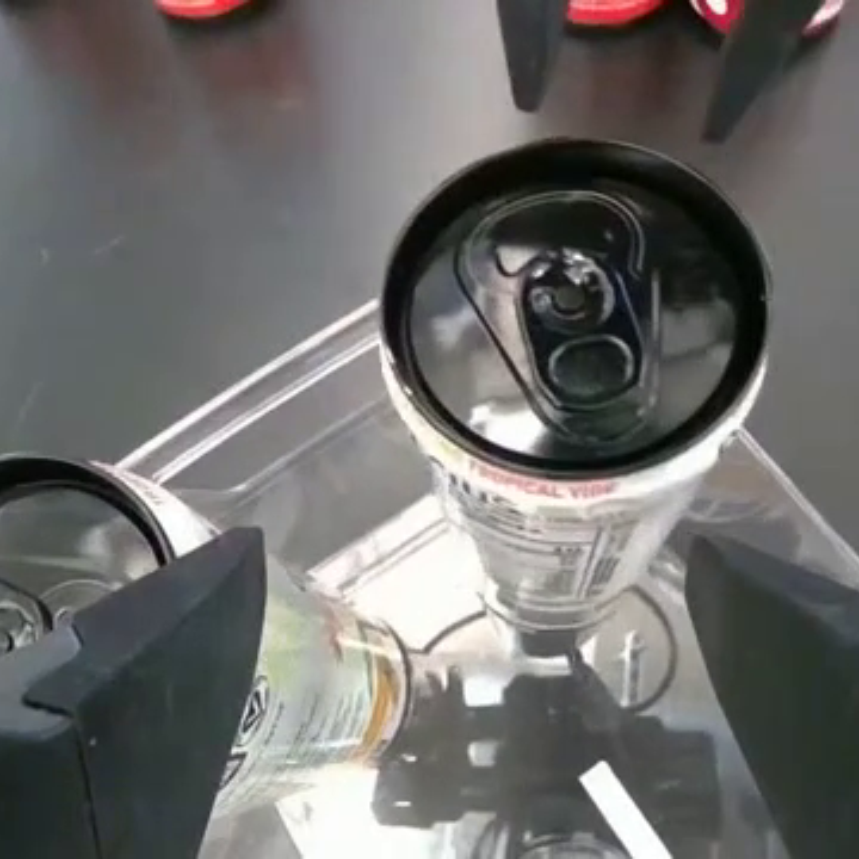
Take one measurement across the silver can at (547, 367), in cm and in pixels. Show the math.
Real span ≈ 5.2 cm
Edge pixels: (391, 263), (704, 472)
Apparent span = √((704 − 391)² + (472 − 263)²) = 376 px
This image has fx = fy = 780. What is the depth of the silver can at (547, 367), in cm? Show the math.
Depth = focal length × real span / apparent span = 780 × 5.2 / 376 = 10.8 cm
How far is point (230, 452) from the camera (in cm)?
28.5
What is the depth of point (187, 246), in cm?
32.1
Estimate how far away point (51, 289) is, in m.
0.33
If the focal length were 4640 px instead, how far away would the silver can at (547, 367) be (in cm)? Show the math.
Depth = focal length × real span / apparent span = 4640 × 5.2 / 376 = 64.2 cm
